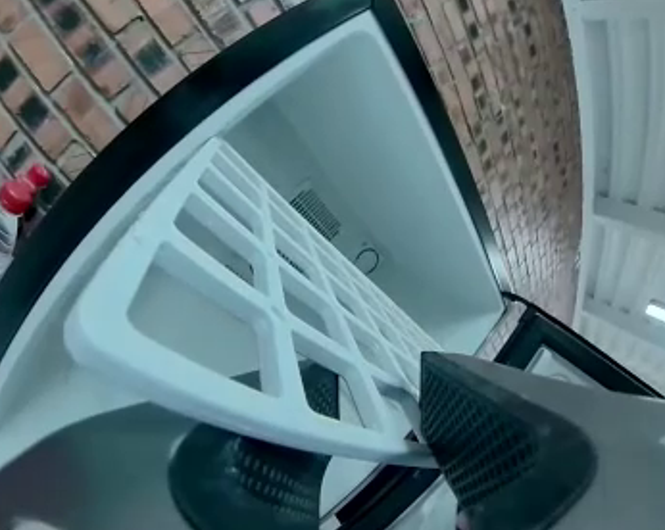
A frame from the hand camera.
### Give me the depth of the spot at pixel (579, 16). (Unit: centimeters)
71.8 centimetres.

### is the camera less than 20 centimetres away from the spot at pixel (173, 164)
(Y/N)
Y

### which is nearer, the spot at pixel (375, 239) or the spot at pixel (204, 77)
The closer one is the spot at pixel (204, 77).

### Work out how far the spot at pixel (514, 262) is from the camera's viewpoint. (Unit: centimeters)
Looks like 111.3 centimetres.

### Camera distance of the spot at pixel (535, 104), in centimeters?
Roughly 77.5 centimetres from the viewpoint.

